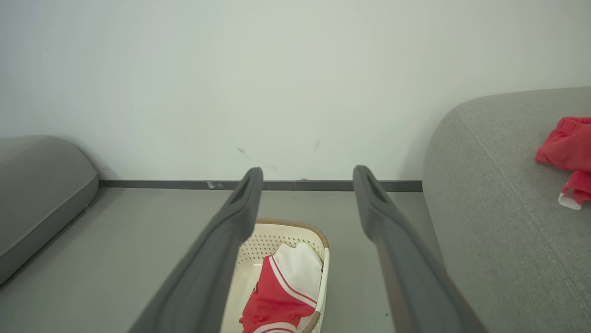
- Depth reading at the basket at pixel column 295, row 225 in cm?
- 51.4 cm.
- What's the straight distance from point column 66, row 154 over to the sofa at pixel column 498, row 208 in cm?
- 130.0 cm.
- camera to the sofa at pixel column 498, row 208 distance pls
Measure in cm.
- 26.7 cm.
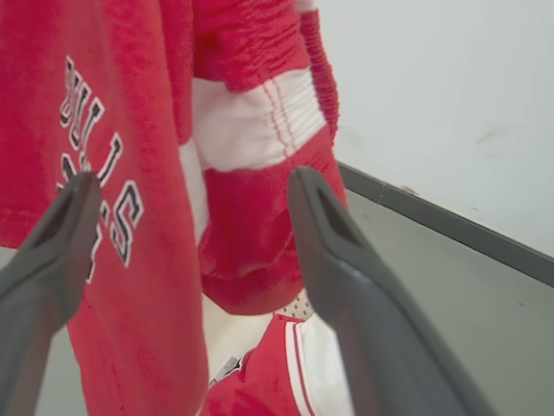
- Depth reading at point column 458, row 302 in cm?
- 65.7 cm.
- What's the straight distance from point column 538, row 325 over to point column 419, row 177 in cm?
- 22.4 cm.
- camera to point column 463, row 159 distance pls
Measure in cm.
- 65.8 cm.
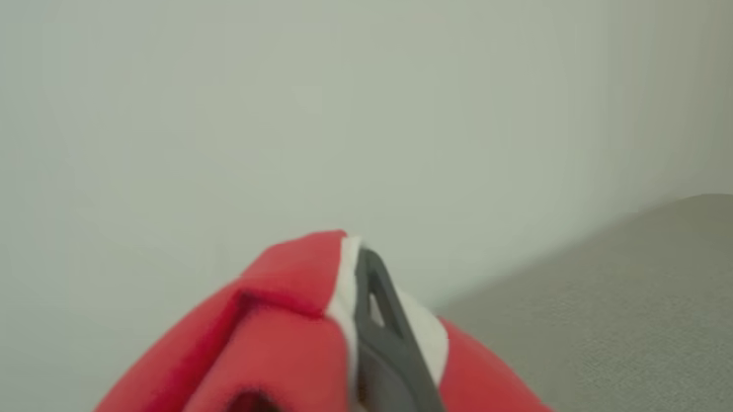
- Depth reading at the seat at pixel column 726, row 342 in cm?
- 41.1 cm.
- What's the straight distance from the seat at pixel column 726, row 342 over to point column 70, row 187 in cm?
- 54.2 cm.
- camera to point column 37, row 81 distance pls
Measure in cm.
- 32.6 cm.
